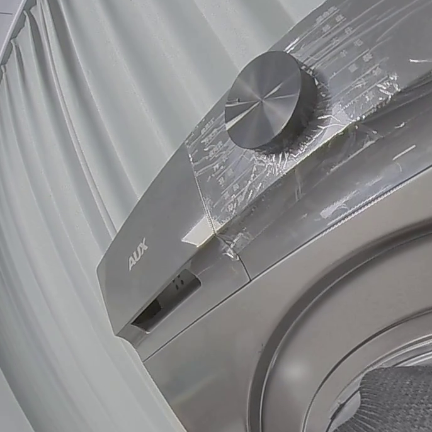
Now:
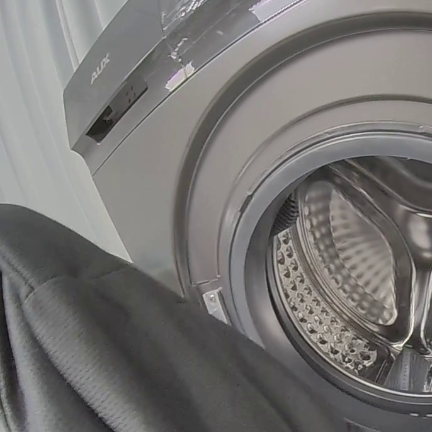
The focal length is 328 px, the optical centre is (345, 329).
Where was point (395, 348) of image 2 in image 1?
out of view
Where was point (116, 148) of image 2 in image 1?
[169, 341]
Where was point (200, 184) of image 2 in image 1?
[276, 388]
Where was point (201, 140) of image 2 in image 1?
[273, 346]
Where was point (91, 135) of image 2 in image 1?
[138, 324]
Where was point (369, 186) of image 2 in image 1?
hidden
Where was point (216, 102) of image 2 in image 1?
[289, 310]
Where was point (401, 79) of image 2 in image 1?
out of view
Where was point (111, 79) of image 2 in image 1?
[154, 274]
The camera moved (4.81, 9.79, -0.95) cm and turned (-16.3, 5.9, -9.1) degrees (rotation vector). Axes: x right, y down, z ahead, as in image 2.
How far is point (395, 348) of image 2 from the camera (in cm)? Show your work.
In image 1: out of view, so can't triangulate
Depth ~ 66.5 cm
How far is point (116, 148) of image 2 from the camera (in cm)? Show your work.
In image 1: (169, 341)
Lens distortion: too large to triangulate
Depth ~ 28.3 cm
